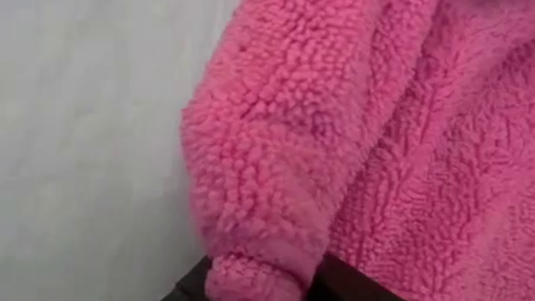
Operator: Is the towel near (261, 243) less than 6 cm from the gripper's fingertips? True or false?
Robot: True.
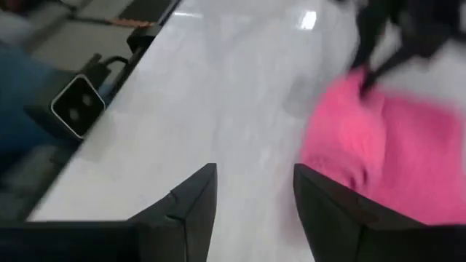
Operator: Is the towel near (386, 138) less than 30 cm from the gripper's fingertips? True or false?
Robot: True.
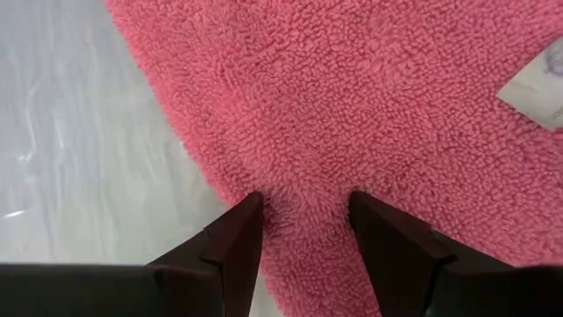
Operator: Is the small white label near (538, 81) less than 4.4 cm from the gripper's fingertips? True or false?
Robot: False.
